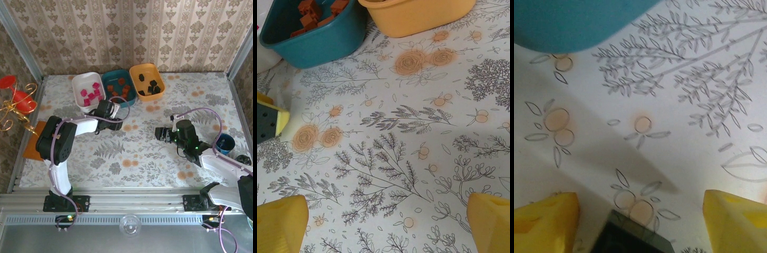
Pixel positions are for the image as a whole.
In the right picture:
Align with the teal tray near [562, 21]: left or right?
=> Left.
Determine how far the end effector tips are from the black lego near [631, 237].
=> 0.8 in.
Give the up/down error between the gripper's forward axis and the teal tray near [562, 21], measured in the wrist camera view.
=> 2.9 in up.
Compute the distance along the gripper's forward axis from the finger tips to the teal tray near [562, 21].
=> 0.5 in.
